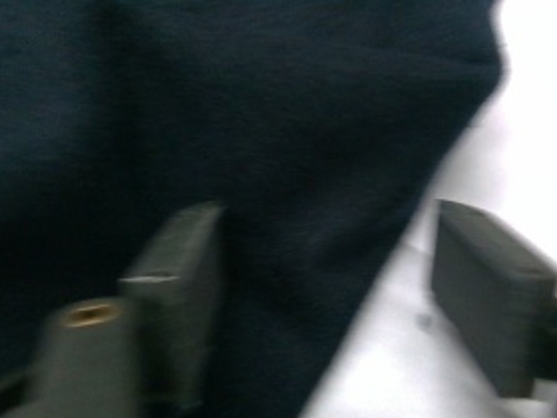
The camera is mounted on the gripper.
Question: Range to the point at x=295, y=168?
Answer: Approximately 10.7 cm.

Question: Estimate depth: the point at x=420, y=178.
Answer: Approximately 11.5 cm.

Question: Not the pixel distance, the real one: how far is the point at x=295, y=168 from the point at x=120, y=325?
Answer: Approximately 5.7 cm.

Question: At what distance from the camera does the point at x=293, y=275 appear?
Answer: Approximately 10.0 cm.

